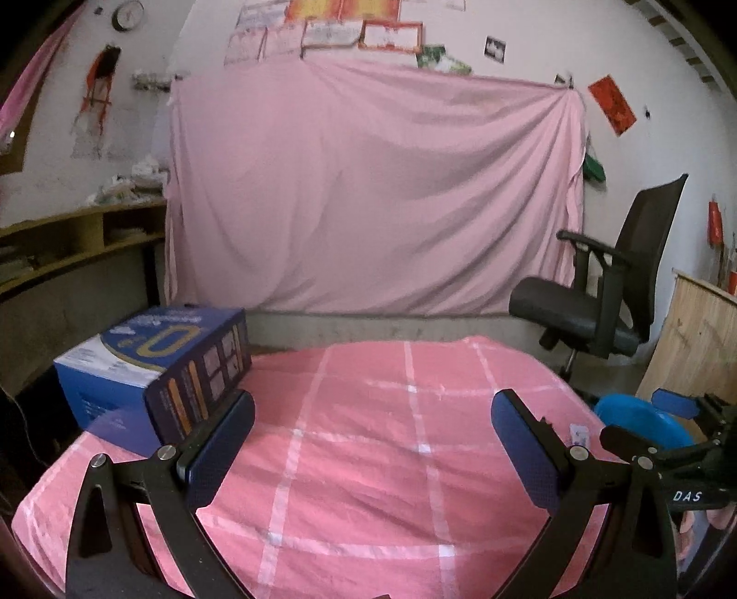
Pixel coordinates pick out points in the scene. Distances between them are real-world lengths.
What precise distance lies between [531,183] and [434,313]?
2.380 feet

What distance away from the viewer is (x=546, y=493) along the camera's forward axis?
0.179ft

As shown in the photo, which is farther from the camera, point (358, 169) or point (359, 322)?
point (359, 322)

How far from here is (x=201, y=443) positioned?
0.066 meters

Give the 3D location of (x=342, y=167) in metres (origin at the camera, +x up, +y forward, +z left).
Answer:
(0.566, 1.007, 0.108)

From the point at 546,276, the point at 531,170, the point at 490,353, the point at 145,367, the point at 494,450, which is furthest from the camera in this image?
the point at 546,276

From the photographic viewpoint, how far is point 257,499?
0.150 meters

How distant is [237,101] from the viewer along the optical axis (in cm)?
87.4

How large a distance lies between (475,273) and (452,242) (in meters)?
0.165

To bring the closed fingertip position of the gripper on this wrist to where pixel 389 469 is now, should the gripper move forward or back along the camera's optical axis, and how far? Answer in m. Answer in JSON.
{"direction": "forward", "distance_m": 0.056}

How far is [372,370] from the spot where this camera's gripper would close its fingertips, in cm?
20.5

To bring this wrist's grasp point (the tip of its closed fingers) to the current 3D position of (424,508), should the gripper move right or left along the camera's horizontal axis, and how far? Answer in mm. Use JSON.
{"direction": "right", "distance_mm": 37}

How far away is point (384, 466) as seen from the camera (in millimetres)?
189

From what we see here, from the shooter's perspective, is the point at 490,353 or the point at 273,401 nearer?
the point at 273,401

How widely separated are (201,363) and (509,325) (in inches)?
51.95

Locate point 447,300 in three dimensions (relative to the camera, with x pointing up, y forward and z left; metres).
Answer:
(0.046, 1.177, -0.333)

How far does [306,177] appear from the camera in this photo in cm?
101.4

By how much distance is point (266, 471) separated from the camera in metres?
0.175

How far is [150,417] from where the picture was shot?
0.431 feet

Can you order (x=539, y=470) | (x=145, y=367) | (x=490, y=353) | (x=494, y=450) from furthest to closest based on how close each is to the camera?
(x=490, y=353) > (x=494, y=450) > (x=145, y=367) > (x=539, y=470)

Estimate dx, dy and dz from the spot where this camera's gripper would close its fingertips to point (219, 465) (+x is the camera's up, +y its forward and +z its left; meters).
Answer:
(-0.013, -0.061, 0.047)

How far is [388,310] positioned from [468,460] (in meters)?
1.006

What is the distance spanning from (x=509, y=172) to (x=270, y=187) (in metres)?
0.996

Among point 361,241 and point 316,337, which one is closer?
point 361,241

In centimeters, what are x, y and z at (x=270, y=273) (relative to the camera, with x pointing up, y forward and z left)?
(15.6, 113.5, 42.1)

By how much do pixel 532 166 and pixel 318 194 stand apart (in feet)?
3.025

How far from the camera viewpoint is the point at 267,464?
0.594 feet
